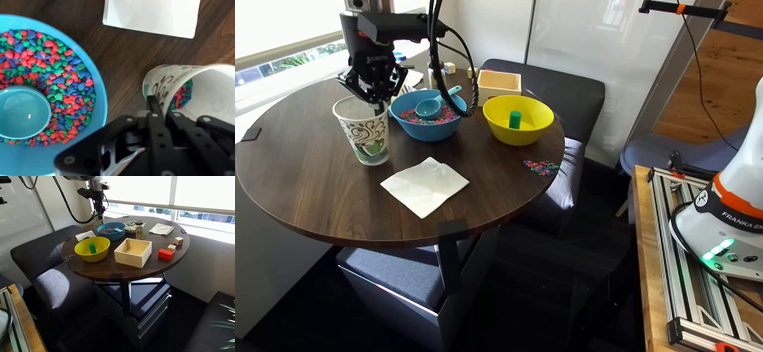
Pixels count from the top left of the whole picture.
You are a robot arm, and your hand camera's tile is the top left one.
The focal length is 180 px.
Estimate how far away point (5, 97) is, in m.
0.20
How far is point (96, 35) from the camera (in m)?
0.23
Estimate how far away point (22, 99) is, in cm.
20.6
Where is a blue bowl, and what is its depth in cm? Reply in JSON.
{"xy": [18, 157], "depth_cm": 21.3}
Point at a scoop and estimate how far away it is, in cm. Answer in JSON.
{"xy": [18, 112], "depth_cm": 20.7}
